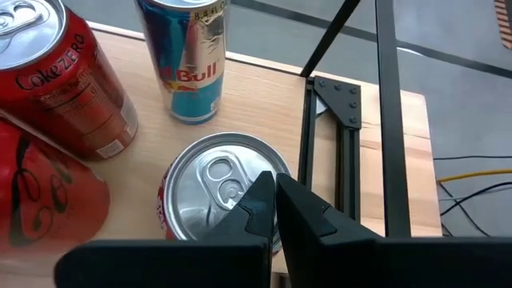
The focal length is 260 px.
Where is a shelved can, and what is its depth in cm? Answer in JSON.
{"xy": [212, 173], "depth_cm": 11.1}
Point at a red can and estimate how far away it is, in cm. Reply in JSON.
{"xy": [54, 193], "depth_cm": 13.0}
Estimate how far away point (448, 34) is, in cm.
170.8
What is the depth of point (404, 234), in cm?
9.9
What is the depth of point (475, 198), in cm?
127.2
